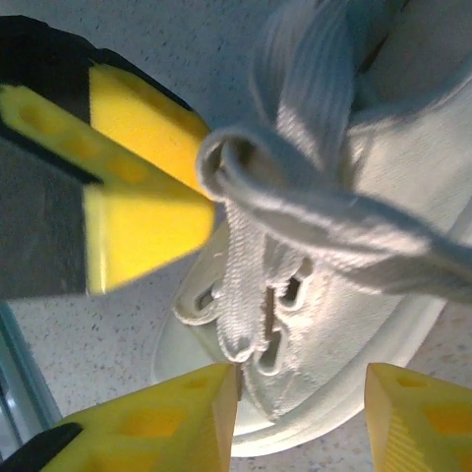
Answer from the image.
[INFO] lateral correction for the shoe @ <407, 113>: Right
